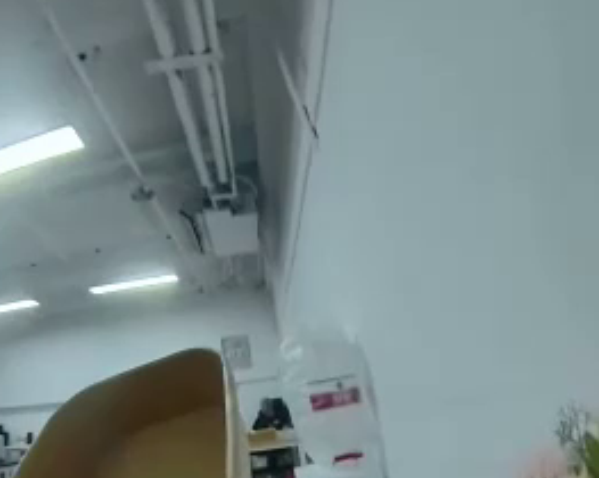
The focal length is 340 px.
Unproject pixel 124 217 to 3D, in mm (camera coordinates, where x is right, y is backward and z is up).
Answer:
(-2047, -3766, 322)

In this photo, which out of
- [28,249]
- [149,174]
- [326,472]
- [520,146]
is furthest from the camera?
[28,249]

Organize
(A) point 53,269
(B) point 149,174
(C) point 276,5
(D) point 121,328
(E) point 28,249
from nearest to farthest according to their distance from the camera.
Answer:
(C) point 276,5 → (B) point 149,174 → (E) point 28,249 → (A) point 53,269 → (D) point 121,328

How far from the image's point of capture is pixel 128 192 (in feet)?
11.234

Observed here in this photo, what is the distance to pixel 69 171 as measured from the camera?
3.032m

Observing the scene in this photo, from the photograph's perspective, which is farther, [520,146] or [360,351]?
[360,351]

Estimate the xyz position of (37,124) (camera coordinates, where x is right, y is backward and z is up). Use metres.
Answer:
(-2.230, -2.522, 1.140)

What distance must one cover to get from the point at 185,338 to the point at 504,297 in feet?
17.198

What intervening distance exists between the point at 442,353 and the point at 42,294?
618.0cm

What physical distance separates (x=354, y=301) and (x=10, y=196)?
379.4cm

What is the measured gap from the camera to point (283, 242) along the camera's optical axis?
3.205m

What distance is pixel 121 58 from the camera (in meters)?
2.366

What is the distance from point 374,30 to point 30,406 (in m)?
6.504

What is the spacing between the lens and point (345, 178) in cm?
118.1

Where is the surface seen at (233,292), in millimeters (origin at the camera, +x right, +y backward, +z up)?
(-1076, -5497, -864)

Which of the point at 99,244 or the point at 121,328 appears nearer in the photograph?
the point at 99,244

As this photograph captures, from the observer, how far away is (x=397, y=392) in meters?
0.867

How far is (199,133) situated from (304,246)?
3.526ft

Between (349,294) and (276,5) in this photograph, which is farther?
(276,5)

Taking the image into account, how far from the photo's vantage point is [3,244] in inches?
136.19

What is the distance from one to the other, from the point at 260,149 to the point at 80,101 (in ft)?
5.300

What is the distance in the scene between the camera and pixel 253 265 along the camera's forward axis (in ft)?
17.144

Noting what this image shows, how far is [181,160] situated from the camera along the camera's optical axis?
3.250 meters
